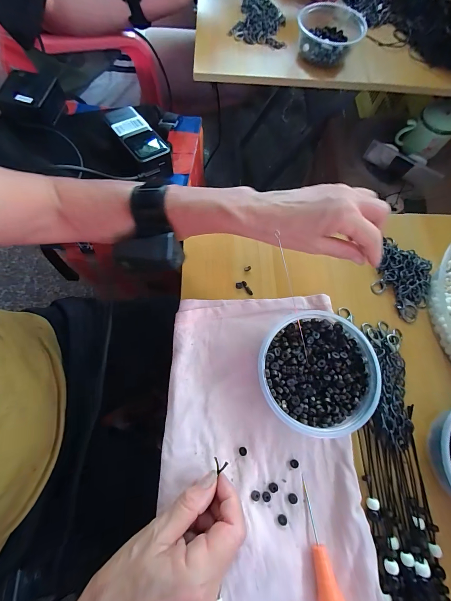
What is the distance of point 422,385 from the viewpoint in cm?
29.5

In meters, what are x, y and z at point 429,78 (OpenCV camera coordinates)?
(0.357, -0.389, 0.475)

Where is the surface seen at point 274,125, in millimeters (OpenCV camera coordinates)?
(219, -787, 1223)

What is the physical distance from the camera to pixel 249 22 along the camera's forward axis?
47.8cm

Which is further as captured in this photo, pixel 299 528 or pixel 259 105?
pixel 259 105

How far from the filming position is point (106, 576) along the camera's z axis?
195 mm

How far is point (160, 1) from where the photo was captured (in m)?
0.482

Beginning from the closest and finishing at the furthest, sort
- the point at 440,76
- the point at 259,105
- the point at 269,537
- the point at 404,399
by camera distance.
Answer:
the point at 269,537, the point at 404,399, the point at 440,76, the point at 259,105

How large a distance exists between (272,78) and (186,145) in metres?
0.180

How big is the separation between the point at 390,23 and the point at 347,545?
82.1 centimetres

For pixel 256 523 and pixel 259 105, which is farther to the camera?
pixel 259 105

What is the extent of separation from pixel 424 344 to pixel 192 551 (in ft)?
1.008

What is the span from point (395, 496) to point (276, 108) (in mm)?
1330

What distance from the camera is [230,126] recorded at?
94.8cm

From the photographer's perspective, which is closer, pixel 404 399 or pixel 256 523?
pixel 256 523

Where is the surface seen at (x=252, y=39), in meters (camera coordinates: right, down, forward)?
(0.049, -0.465, 0.484)

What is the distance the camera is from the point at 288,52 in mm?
478

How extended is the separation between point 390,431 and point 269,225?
0.234 metres

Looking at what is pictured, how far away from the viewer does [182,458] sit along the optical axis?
0.259 m

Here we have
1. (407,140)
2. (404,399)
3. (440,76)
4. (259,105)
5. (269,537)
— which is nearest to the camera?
(269,537)

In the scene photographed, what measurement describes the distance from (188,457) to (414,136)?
71.7 centimetres

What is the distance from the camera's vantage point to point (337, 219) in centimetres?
23.7

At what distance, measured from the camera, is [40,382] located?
33.7 centimetres
